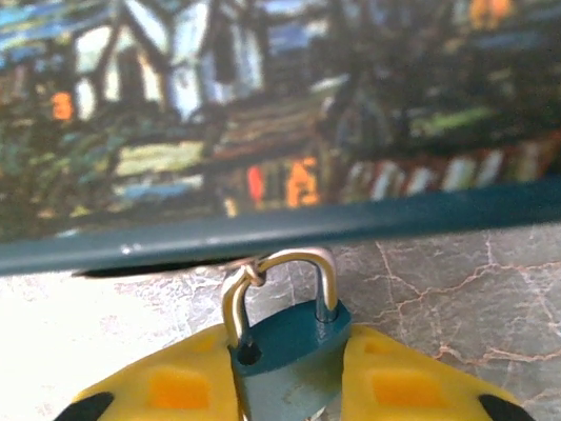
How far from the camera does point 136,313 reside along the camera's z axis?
0.125 m

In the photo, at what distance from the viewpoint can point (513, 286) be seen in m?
0.091

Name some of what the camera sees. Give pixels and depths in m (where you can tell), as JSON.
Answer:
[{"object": "padlock", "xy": [293, 356], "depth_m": 0.077}, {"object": "box", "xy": [269, 82]}]

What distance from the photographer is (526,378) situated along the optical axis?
0.090 m

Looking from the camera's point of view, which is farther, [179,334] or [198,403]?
[179,334]

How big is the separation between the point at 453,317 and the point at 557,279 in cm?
2.4

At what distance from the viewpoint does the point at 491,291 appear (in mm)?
92

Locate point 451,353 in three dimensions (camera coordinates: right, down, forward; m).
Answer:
(0.040, 0.033, 0.095)

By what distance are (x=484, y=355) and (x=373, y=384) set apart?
1.45 inches

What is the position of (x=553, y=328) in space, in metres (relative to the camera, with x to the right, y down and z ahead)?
(0.059, 0.026, 0.088)

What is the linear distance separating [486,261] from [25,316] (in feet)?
0.465

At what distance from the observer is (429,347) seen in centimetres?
9.7

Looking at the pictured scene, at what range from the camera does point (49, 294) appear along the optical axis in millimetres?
136

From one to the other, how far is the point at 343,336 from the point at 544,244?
0.162 ft

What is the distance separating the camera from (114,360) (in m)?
0.127

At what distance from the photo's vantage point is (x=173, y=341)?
12.0 cm

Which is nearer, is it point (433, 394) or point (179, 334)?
point (433, 394)

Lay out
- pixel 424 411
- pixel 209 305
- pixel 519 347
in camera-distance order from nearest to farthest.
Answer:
pixel 424 411 < pixel 519 347 < pixel 209 305
